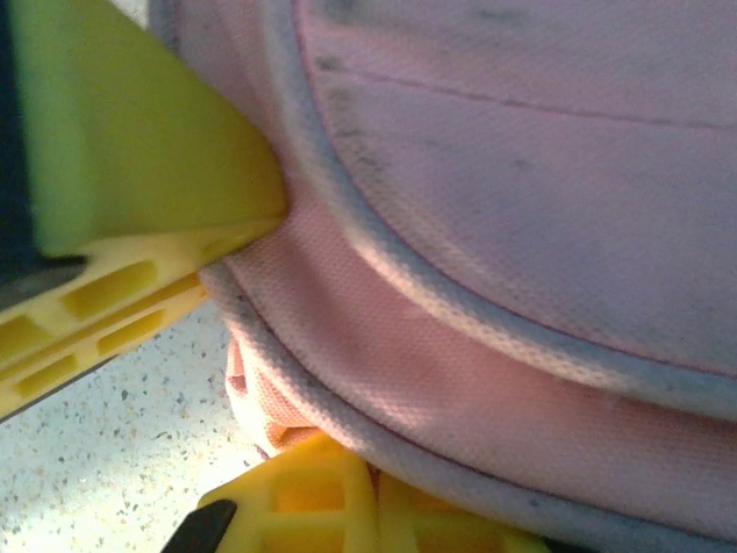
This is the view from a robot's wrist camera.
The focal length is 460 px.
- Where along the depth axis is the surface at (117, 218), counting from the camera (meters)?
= 0.041
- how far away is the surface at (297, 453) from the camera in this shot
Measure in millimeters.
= 76
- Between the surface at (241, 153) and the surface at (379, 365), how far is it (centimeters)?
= 3.5
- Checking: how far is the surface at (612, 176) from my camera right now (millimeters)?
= 62
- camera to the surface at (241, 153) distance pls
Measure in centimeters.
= 6.3
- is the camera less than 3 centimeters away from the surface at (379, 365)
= no
